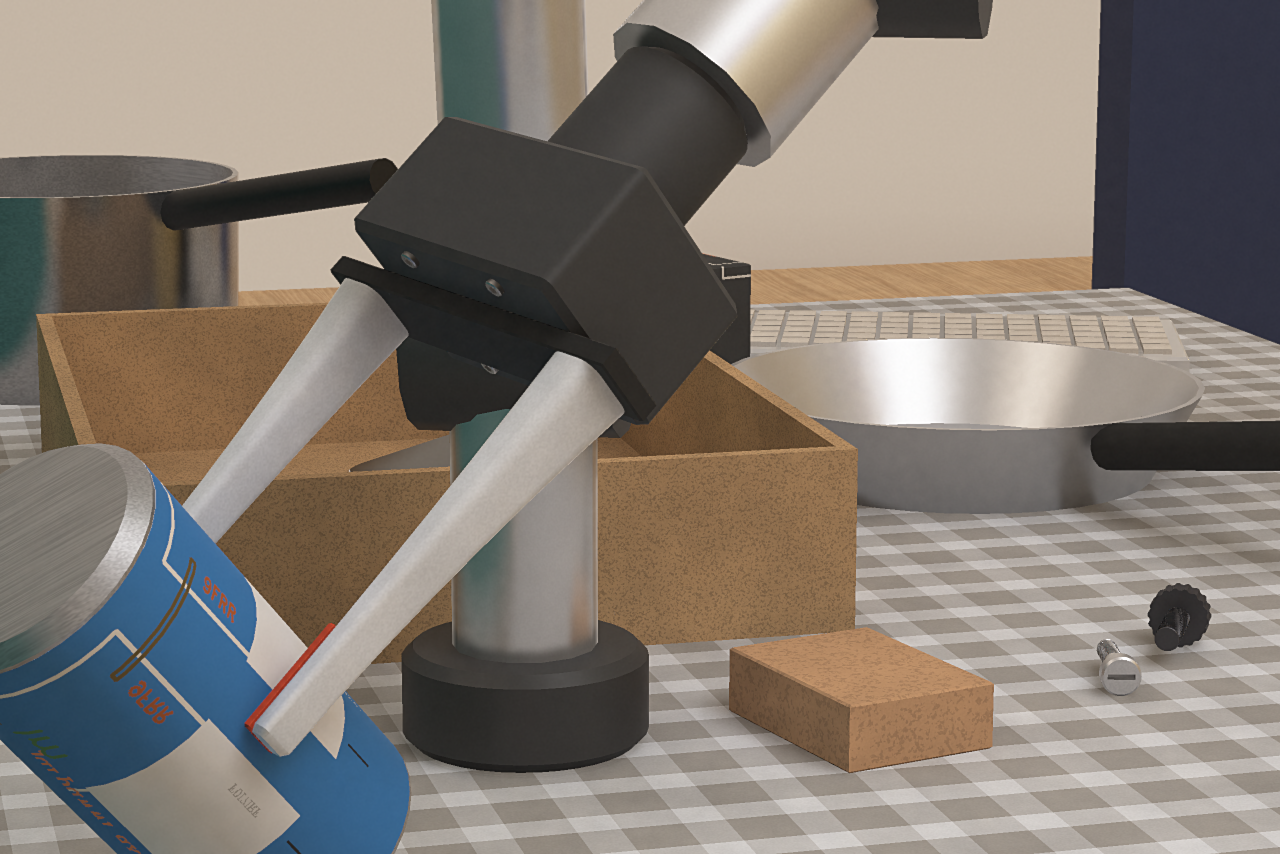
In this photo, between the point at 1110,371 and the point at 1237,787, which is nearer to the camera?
the point at 1237,787

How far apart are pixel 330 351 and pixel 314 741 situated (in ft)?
0.360

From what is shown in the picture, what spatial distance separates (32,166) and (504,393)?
0.874m

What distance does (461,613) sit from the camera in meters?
1.060

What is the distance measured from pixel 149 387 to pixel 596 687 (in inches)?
21.61

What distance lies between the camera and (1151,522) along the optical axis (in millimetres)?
1402

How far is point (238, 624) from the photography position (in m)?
0.690

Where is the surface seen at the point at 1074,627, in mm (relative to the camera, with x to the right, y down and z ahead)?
(176, 81, 1226)

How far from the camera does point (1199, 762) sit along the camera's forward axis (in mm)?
1056

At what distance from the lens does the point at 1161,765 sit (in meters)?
1.053

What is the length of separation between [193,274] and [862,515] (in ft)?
1.532

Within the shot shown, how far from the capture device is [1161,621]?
119.7 centimetres

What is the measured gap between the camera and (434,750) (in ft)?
3.448

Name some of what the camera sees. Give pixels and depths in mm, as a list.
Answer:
- bolt (1178,616): 1182 mm
- pan (1006,400): 1600 mm

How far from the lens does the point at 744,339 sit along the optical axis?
164.2 cm

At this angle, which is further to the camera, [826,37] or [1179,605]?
[1179,605]

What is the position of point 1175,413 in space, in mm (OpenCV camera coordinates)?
(253, -6, 1434)
